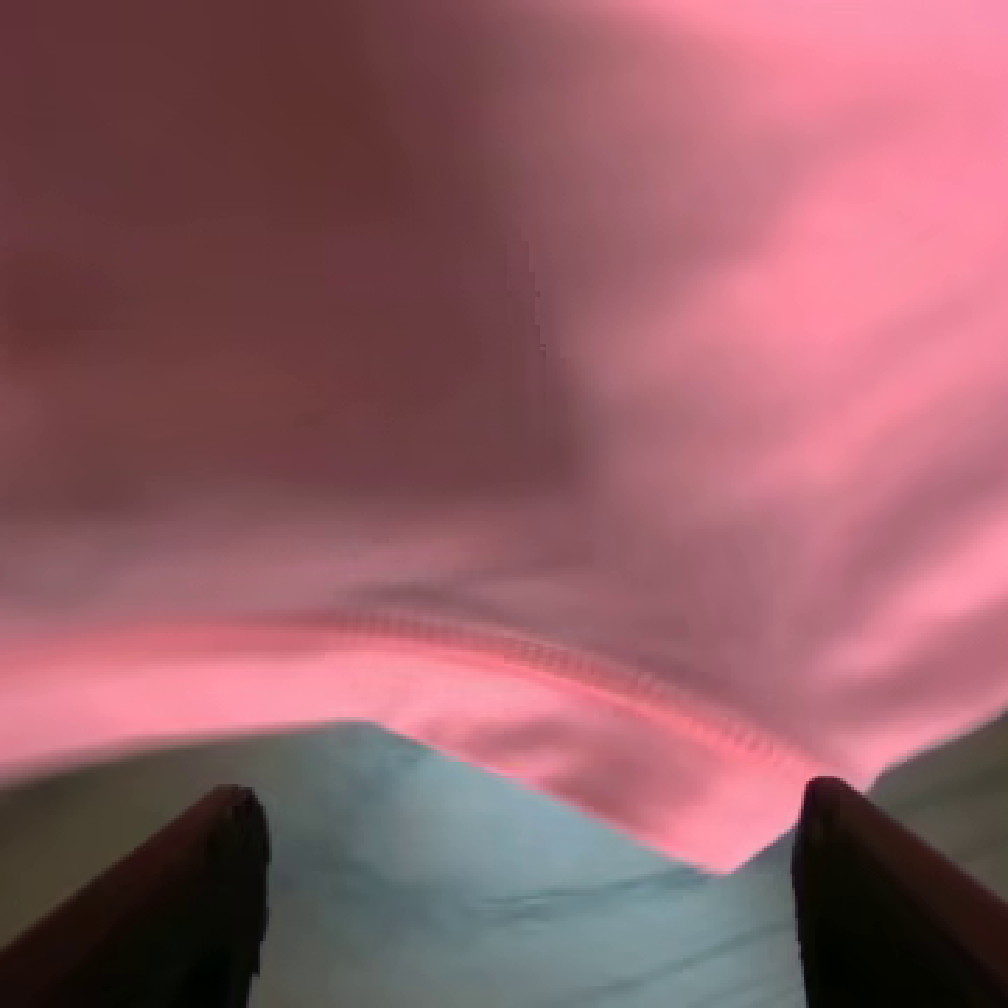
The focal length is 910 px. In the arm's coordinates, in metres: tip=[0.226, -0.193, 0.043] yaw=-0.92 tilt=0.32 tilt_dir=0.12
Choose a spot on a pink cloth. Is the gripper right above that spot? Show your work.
Pink cloth: at (595, 387)
Where the gripper would land: (451, 659)
Gap right in the picture ≈ 0.023 m
Gap up in the picture ≈ 0.043 m
Picture right, in the arm's axes = (cos(yaw), sin(yaw)) = (cos(-0.92), sin(-0.92)) = (0.606, -0.796)
Picture up, in the arm's axes = (-sin(yaw), cos(yaw)) = (0.796, 0.606)
Move = gap right × picture right + gap up × picture up = 0.023 × (0.606, -0.796) + 0.043 × (0.796, 0.606) = (0.048, 0.008) m
Target = tip + move = (0.226, -0.193) + (0.048, 0.008) = (0.274, -0.185) m
Distance to move = √(0.048² + 0.008²) = 0.049 m
Lined up (within 0.02 m)? 0.049 ≥ 0.02, so no
